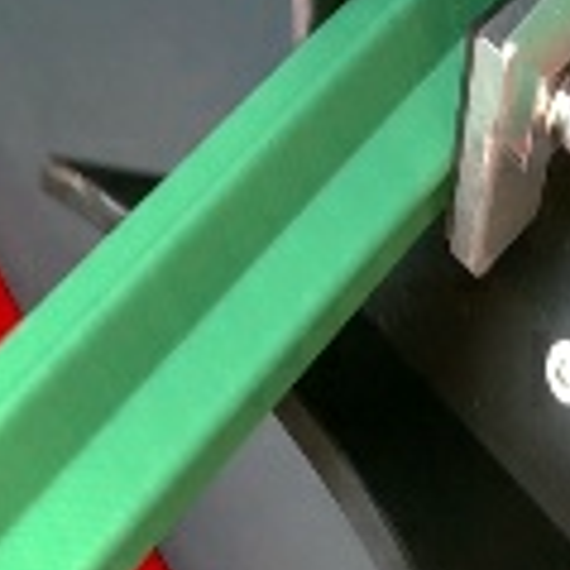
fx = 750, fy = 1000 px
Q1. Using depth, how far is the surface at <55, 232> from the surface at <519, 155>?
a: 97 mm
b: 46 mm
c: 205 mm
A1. c

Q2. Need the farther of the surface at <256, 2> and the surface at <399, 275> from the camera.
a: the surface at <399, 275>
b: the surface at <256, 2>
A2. b

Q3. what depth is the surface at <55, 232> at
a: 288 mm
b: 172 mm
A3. a

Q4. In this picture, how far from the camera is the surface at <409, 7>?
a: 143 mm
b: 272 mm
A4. a

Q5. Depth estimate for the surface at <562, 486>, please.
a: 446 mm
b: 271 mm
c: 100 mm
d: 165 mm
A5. d

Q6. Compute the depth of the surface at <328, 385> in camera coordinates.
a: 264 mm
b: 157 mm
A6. b

